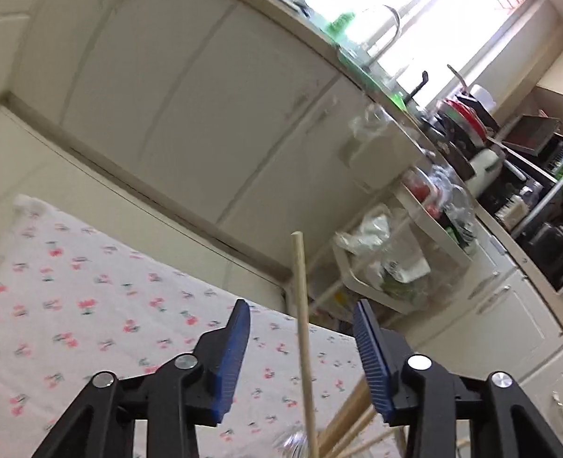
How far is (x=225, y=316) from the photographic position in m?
0.328

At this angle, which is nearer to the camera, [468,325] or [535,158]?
[468,325]

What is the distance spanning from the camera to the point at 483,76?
44.73 inches

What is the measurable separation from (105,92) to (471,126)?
1434 mm

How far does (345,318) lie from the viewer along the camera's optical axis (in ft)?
3.234

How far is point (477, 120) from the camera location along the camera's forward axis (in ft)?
3.275

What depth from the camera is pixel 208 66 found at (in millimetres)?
726

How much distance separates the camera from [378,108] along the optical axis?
2.450 feet

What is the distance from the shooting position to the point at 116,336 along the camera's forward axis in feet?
0.729

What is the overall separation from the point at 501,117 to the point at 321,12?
1128 mm

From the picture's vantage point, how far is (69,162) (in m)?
0.834

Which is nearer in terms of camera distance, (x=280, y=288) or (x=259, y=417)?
(x=259, y=417)

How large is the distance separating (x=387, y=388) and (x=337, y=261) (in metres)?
0.884

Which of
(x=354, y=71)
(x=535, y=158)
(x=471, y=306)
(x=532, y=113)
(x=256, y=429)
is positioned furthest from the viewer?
(x=532, y=113)

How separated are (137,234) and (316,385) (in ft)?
2.555

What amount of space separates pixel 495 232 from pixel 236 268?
99.2 centimetres

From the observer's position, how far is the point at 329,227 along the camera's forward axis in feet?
3.354

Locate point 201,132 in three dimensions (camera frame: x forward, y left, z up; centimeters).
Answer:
(84.3, 25.1, 30.0)

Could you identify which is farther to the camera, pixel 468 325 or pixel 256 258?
pixel 256 258

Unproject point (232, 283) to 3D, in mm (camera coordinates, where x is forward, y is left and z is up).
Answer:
(1018, 177, -194)

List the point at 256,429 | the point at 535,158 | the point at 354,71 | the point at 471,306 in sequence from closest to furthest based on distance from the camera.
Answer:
the point at 256,429 < the point at 354,71 < the point at 471,306 < the point at 535,158

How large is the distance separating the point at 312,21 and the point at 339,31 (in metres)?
0.140

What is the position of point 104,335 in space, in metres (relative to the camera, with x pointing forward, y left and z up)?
(0.214, 0.163, -0.095)
